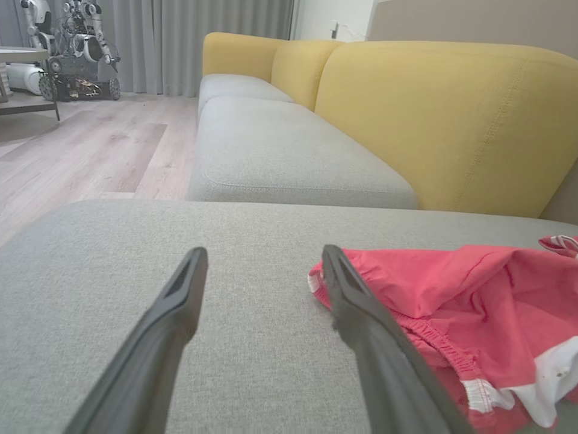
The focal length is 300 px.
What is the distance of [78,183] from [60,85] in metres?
2.03

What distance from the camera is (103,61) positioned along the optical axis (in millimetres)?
2779

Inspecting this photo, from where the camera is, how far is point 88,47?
267.1 centimetres

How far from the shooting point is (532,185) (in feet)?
2.44

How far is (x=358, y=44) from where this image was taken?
4.398ft

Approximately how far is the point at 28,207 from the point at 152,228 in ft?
3.38

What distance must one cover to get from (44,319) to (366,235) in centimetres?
38.5

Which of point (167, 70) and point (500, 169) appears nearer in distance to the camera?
point (500, 169)

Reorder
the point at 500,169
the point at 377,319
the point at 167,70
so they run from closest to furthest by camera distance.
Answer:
1. the point at 377,319
2. the point at 500,169
3. the point at 167,70

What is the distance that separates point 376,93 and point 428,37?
469 mm

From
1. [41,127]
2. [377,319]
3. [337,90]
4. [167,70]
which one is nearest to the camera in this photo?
[377,319]

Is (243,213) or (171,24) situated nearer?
(243,213)

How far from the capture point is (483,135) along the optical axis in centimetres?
68.0

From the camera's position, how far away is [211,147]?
79.3cm

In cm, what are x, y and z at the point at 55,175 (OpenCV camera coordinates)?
(-108.0, -19.5, 126.4)

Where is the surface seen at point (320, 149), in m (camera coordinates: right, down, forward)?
(0.087, -0.186, 0.834)

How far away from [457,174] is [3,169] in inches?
71.52

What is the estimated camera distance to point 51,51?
2662mm

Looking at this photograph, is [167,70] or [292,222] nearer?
[292,222]

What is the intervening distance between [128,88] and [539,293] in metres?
4.03

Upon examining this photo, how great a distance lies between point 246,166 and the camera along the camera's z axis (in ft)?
2.26

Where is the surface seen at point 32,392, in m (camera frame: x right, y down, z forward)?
(-0.183, 0.126, 0.183)

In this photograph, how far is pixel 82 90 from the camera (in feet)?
8.65
